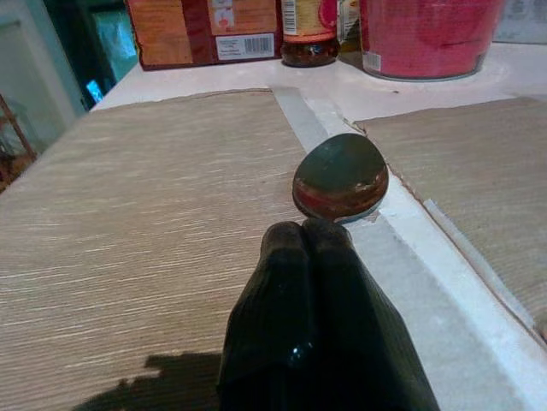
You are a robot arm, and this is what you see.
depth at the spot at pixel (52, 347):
105 mm.
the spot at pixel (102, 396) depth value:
91 mm.
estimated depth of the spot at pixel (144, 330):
107 mm.
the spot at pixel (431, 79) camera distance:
277 mm.
